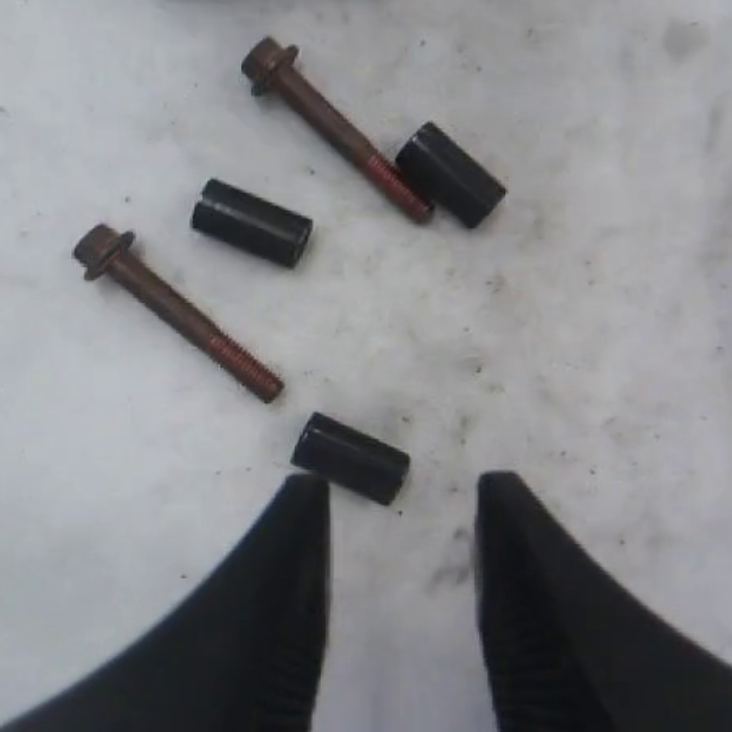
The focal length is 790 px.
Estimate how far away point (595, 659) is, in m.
0.071
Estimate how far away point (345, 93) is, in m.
0.256
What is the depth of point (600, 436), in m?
0.260
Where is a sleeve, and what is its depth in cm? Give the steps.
Location: (352, 460)
Edge pixels: (299, 435), (404, 483)
Size in the image = √((404 − 299)² + (483 − 435)²) = 115 px
Actual size ≈ 3.5 cm
Depth = focal length × actual size / size in the image = 790 × 3.5 / 115 = 24.0 cm
